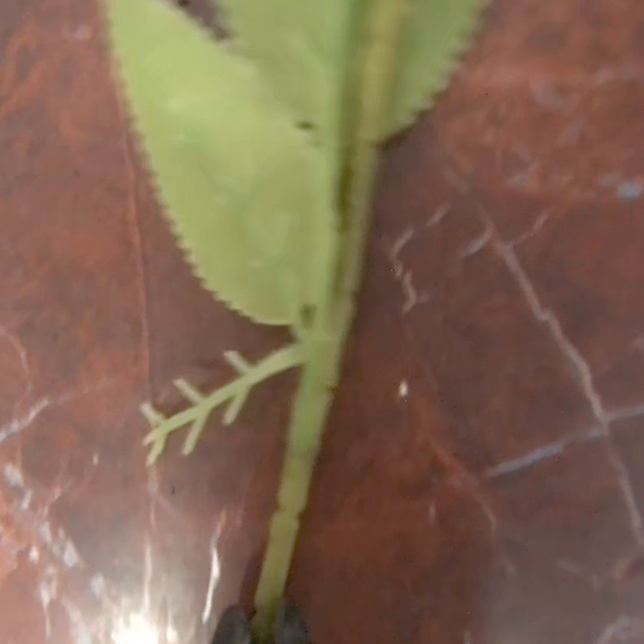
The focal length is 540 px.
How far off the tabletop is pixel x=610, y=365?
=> 0mm.
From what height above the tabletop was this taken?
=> 93mm.
